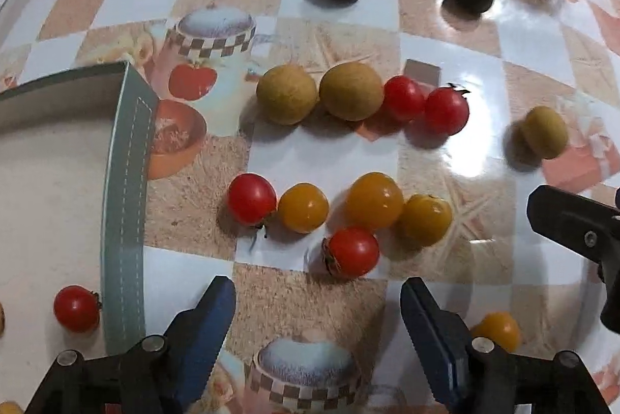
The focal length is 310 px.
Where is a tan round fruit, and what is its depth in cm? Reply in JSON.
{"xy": [351, 90], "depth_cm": 12.1}
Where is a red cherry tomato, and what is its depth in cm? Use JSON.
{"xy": [77, 306], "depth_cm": 10.2}
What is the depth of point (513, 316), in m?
0.13
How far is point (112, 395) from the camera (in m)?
0.06
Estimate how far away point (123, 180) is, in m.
0.11
